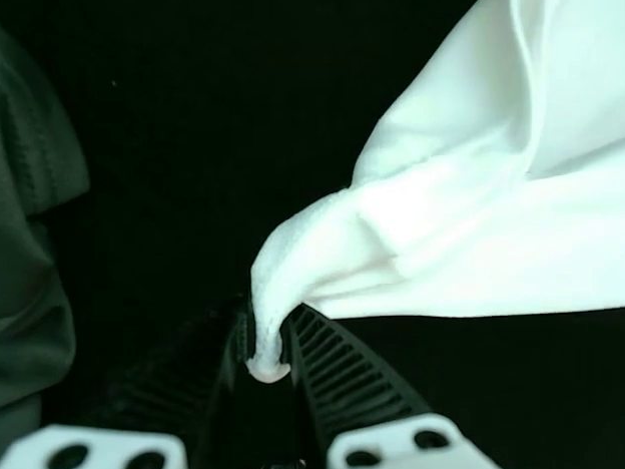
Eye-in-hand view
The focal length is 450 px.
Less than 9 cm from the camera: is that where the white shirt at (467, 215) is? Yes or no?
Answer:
No
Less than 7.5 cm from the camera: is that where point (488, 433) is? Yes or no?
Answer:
No
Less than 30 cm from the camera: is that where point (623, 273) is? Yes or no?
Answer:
Yes
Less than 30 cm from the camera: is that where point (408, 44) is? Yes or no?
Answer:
Yes
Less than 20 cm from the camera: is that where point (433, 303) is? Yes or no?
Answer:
Yes
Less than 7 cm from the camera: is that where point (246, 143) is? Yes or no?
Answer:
No
